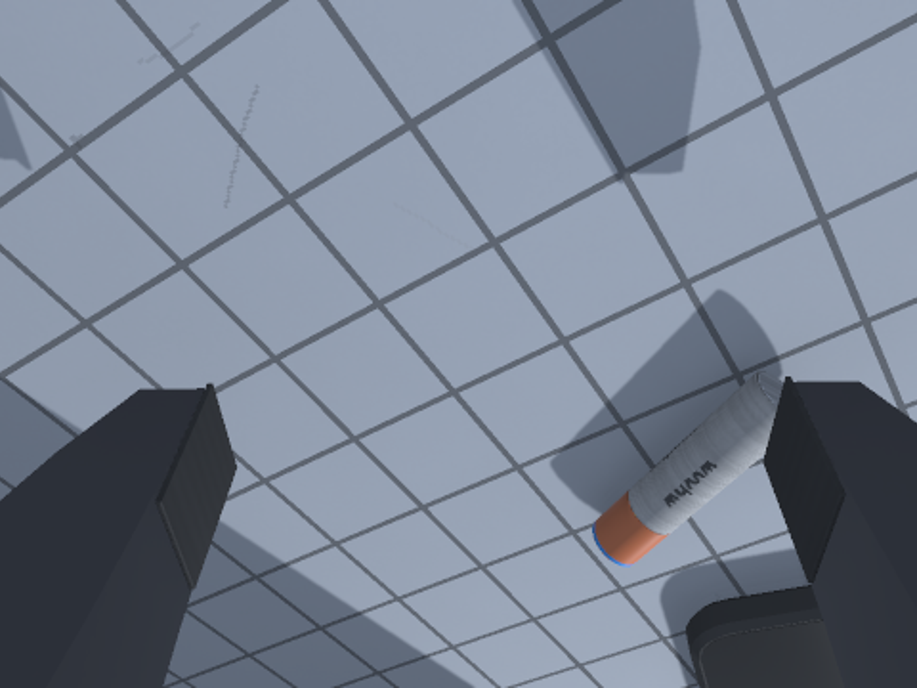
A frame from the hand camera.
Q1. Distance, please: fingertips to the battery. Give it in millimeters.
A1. 41 mm.

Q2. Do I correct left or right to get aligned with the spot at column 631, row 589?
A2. Right.

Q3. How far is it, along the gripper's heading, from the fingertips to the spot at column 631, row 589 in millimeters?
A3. 21 mm.

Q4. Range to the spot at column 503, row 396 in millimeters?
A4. 136 mm.

